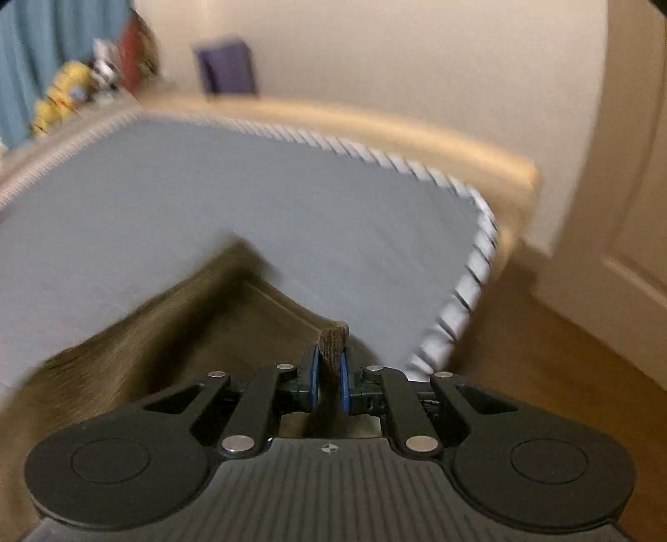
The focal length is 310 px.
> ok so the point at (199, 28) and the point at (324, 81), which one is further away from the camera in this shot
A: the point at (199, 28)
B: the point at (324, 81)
A
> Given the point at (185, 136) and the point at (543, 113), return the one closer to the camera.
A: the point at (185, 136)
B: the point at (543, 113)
B
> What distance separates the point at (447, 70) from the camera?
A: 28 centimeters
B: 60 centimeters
B
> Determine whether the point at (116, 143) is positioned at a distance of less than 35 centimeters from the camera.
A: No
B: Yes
A
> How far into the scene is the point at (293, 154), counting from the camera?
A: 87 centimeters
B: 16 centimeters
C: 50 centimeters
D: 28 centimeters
C
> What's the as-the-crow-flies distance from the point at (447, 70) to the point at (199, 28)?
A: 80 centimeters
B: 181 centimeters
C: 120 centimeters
C
